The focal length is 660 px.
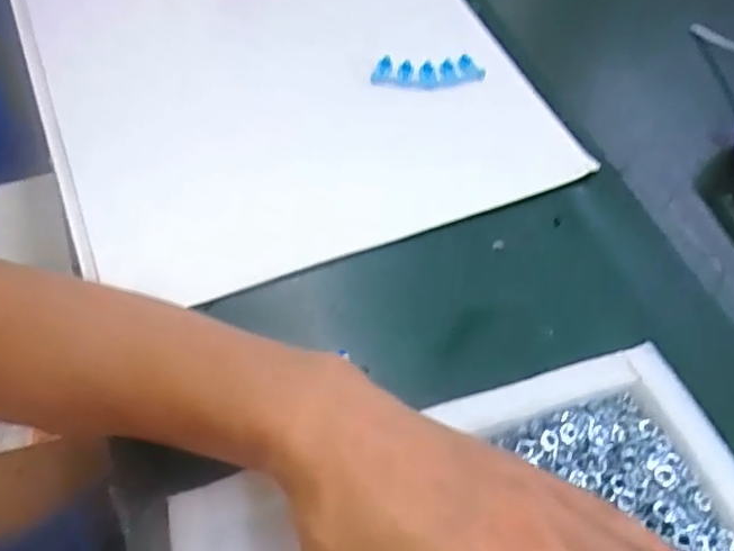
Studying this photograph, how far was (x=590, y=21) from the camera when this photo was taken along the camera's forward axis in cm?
89.8

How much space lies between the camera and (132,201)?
3.136 feet

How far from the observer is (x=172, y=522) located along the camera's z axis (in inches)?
12.98

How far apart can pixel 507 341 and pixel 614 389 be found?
92 mm

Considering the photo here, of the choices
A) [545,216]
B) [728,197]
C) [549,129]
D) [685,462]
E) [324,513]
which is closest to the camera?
[324,513]

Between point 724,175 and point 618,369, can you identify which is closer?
point 618,369

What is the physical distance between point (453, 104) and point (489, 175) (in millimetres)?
125

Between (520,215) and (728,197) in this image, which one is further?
(728,197)

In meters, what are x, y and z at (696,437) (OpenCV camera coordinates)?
(0.185, 0.091, 0.370)

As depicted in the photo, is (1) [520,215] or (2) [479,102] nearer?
(1) [520,215]

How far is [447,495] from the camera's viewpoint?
258 mm

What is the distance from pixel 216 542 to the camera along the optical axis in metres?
0.331

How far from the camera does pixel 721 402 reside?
0.427 m

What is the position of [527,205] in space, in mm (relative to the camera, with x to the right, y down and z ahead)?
(122, -53, 503)

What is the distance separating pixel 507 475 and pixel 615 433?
12.4 cm

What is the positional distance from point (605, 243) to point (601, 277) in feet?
0.090

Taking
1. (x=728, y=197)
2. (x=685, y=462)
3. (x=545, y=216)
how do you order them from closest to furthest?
(x=685, y=462) < (x=545, y=216) < (x=728, y=197)

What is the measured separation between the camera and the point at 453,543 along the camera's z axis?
0.239 metres

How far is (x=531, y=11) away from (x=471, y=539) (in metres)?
0.756

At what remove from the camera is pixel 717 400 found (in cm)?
42.7

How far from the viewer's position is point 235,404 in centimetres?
29.4

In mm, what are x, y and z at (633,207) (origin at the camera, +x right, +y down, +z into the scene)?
(196, -50, 486)

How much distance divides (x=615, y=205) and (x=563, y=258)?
0.059m
